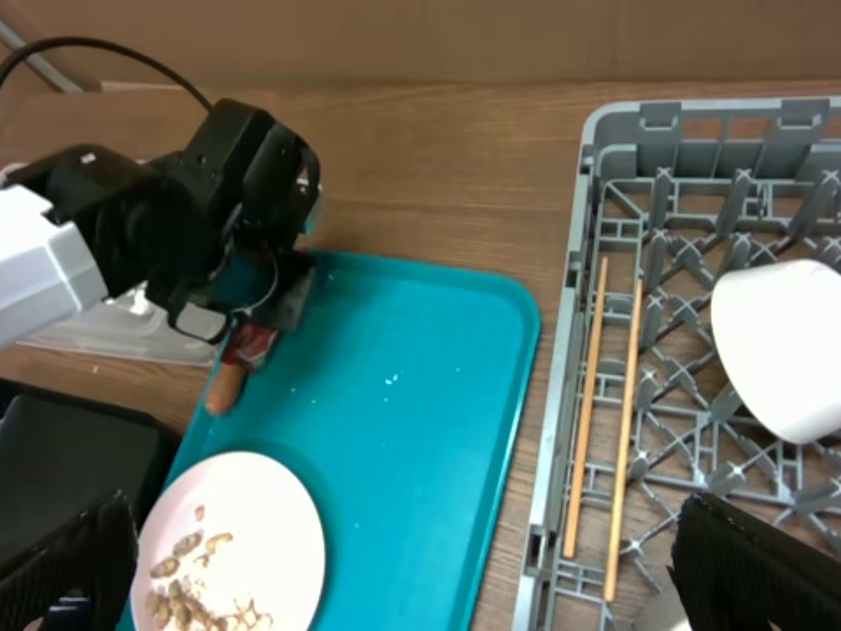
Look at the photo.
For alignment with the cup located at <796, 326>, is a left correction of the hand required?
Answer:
no
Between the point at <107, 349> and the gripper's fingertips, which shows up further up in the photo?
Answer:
the point at <107, 349>
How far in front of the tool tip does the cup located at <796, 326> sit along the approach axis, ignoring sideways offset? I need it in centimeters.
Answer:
22.5 centimeters
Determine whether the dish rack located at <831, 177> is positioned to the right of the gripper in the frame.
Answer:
yes
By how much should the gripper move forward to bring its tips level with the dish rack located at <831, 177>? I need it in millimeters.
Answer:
329 millimeters
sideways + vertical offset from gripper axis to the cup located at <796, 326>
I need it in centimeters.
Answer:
22.7 centimeters to the right and 7.2 centimeters down
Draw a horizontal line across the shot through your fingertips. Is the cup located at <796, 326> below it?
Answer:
no
